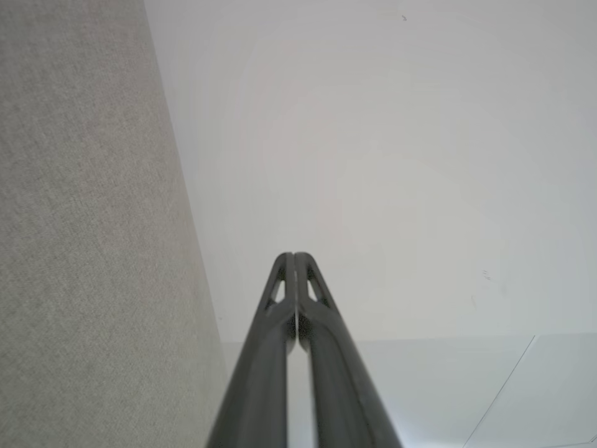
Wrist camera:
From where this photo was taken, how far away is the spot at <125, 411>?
0.221 metres
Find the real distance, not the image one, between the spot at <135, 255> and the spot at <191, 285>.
0.143 metres
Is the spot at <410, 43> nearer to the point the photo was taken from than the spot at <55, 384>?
Nope
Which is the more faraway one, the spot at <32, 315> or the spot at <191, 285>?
The spot at <191, 285>
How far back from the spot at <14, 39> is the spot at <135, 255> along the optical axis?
0.100 metres
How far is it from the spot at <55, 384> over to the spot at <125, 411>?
0.080 metres
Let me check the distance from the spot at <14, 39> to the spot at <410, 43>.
0.461 metres
